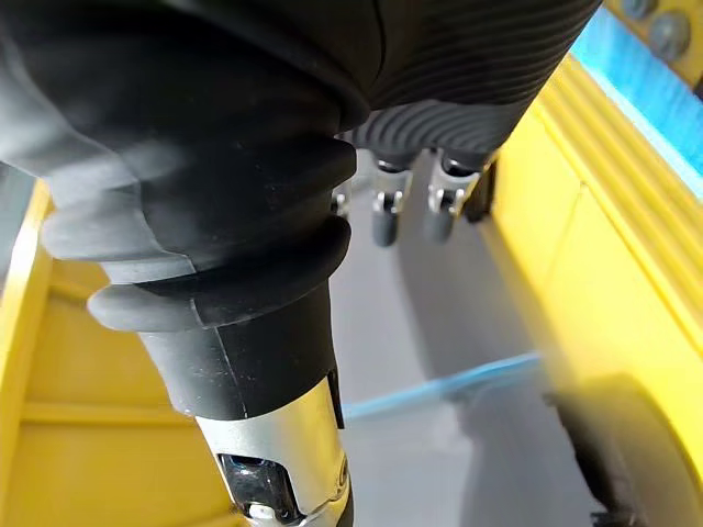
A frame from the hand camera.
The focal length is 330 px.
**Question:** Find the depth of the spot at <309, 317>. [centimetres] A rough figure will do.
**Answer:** Looks like 8 cm.

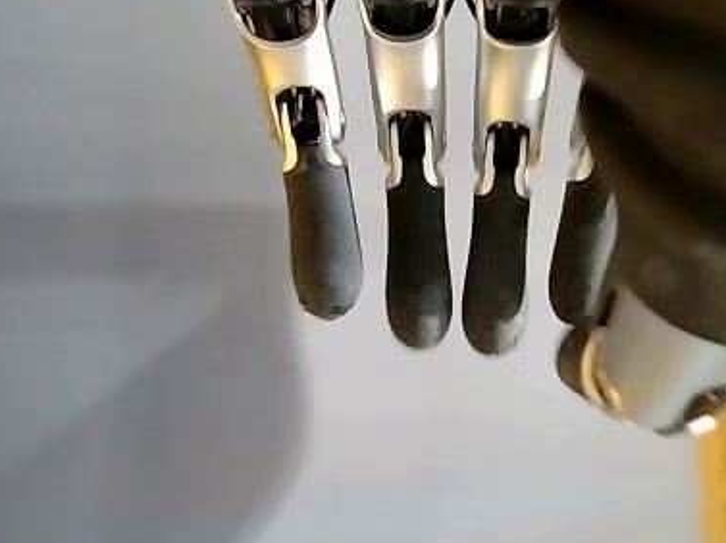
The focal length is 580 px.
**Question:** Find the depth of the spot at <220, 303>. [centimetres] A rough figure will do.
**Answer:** Looks like 69 cm.

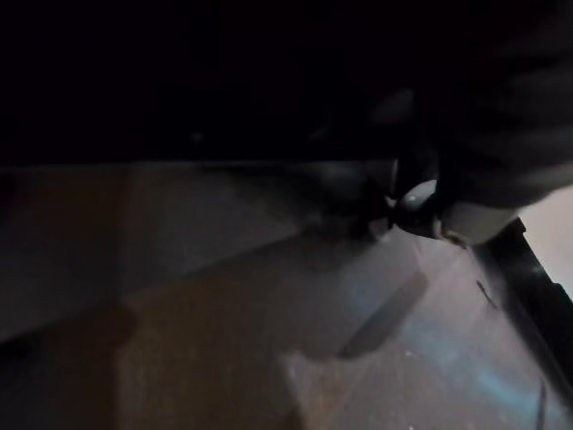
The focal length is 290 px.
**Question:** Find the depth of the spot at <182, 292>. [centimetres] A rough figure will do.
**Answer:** Looks like 14 cm.

